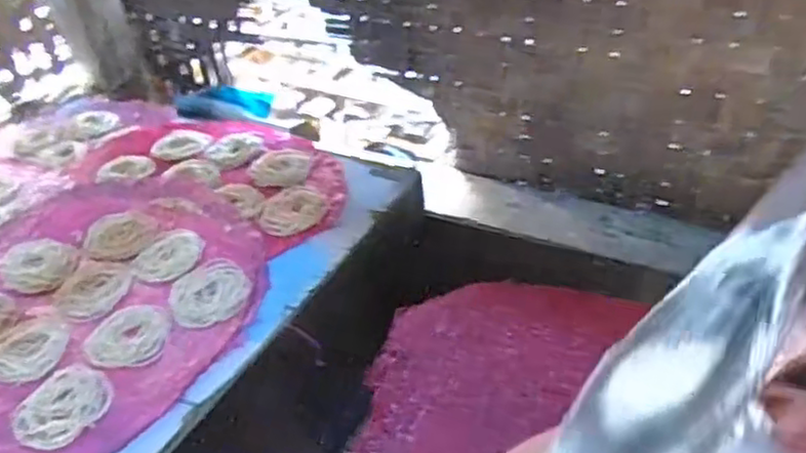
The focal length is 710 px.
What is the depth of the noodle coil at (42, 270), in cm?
73.6
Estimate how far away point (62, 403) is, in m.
0.57
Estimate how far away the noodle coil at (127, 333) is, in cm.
63.8
